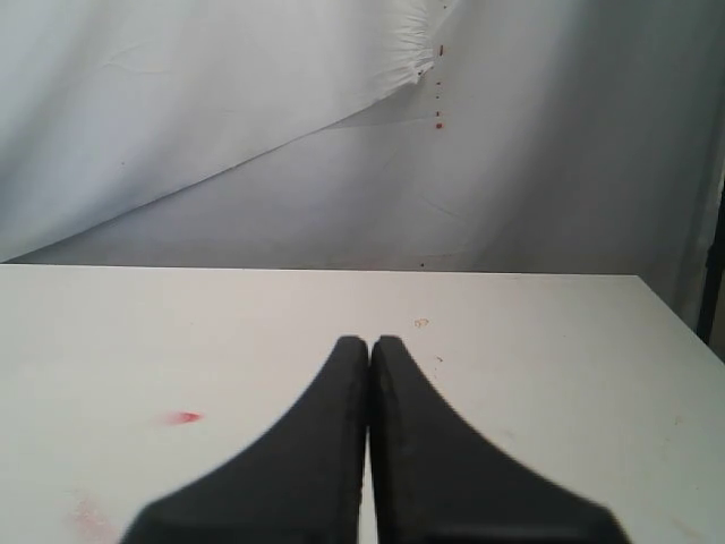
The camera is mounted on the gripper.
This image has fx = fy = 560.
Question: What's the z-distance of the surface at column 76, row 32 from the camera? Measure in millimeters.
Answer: 872 mm

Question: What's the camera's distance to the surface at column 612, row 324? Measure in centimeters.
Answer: 59.6 cm

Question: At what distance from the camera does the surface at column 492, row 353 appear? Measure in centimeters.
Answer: 54.5 cm

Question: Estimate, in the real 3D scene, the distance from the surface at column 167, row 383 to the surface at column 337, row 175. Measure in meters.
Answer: 0.535 m

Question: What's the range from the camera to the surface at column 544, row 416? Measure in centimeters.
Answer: 45.9 cm

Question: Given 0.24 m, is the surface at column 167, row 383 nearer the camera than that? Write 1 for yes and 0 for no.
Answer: 0

